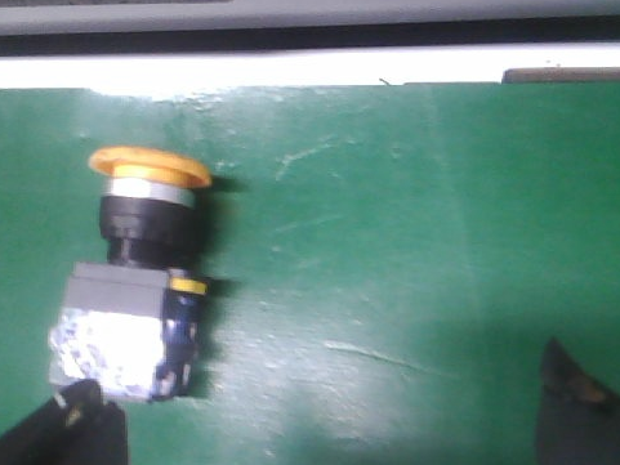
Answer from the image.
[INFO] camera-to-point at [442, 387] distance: 20 cm
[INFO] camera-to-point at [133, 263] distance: 19 cm
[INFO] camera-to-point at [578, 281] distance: 20 cm
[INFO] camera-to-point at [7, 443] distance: 9 cm
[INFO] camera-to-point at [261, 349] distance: 21 cm
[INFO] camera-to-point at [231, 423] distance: 20 cm
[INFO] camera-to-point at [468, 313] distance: 20 cm
